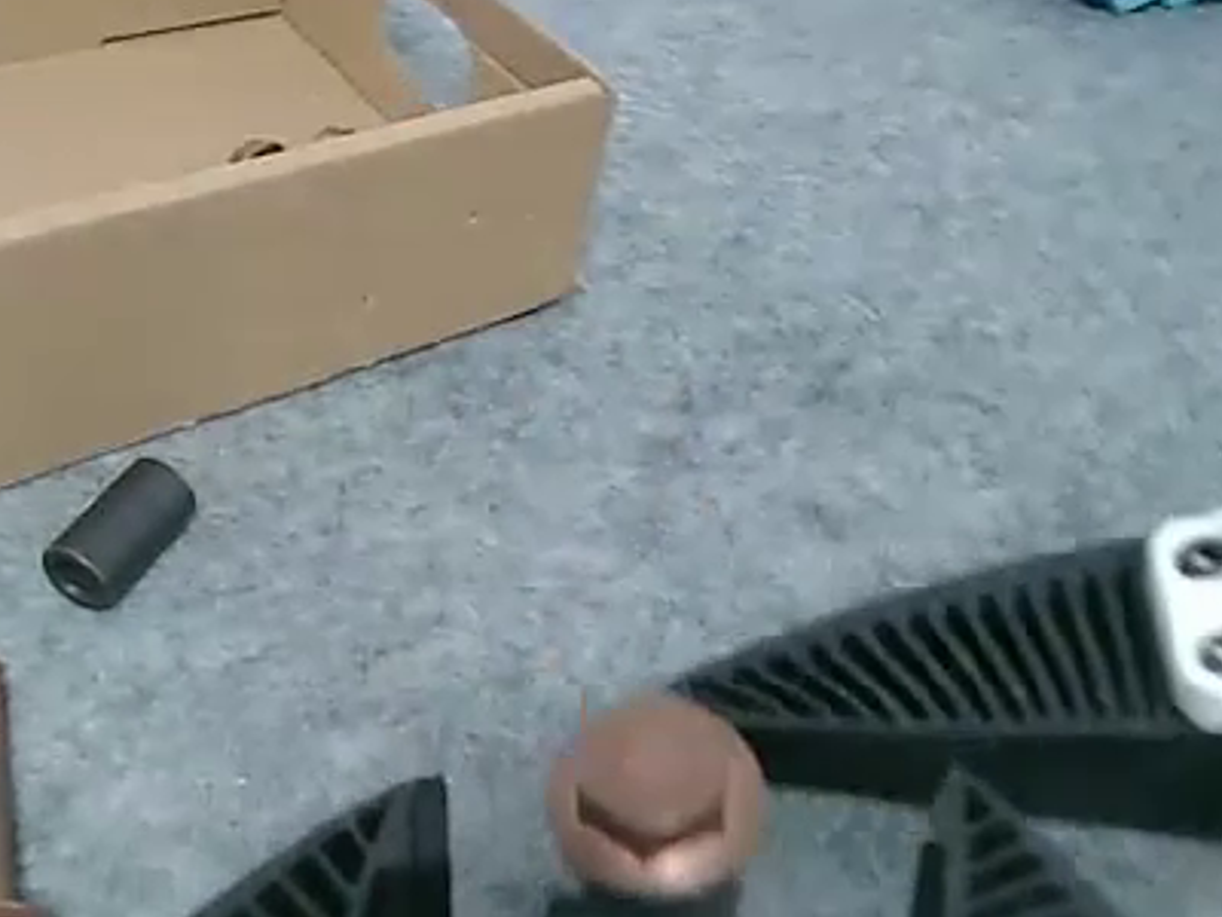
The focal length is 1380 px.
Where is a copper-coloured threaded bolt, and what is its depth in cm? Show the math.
Location: (655, 793)
Edge pixels: (548, 797), (762, 797)
Apparent size = 762 - 548 = 214 px
True size ≈ 2.0 cm
Distance = focal length × true size / apparent size = 1380 × 2.0 / 214 = 12.9 cm
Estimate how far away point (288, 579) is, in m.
0.32
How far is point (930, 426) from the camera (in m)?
0.39
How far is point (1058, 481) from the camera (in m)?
0.38
